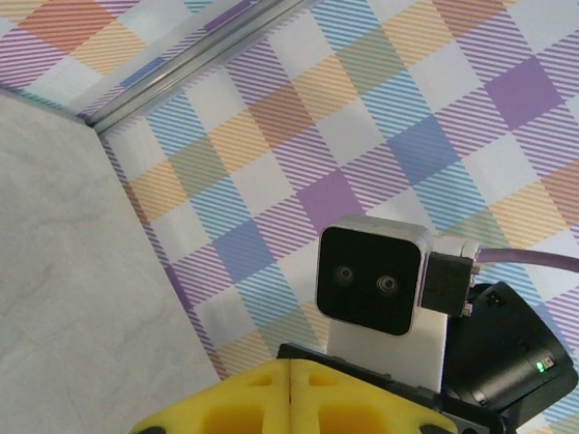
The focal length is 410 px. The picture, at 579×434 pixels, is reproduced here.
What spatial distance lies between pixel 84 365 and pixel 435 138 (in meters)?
0.596

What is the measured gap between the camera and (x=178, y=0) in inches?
23.50

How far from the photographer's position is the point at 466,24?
2.198 ft

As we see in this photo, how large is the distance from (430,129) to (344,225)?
1.879 feet

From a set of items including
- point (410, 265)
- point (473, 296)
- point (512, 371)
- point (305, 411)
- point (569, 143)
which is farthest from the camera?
point (569, 143)

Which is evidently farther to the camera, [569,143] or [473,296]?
[569,143]

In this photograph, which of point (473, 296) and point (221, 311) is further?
point (221, 311)

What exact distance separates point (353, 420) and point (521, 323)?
17.6 centimetres

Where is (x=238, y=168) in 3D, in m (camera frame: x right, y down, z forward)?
(-0.090, -0.086, 0.728)

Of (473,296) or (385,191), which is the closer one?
(473,296)

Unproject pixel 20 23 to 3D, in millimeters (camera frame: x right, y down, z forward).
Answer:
(-324, -233, 489)

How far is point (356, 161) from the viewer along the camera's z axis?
695mm

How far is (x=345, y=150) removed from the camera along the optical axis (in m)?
0.698

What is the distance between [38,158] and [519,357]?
56.7cm

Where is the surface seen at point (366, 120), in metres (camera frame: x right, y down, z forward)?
(0.130, -0.163, 0.694)

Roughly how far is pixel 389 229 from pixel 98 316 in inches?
16.78

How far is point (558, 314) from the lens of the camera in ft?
2.098

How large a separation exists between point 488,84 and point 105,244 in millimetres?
640

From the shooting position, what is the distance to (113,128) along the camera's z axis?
0.756 m

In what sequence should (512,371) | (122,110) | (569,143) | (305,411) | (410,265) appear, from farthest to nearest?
(122,110) → (569,143) → (512,371) → (410,265) → (305,411)

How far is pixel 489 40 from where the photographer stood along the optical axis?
2.176 ft

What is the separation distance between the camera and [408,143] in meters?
0.681

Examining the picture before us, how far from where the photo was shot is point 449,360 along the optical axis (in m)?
0.216
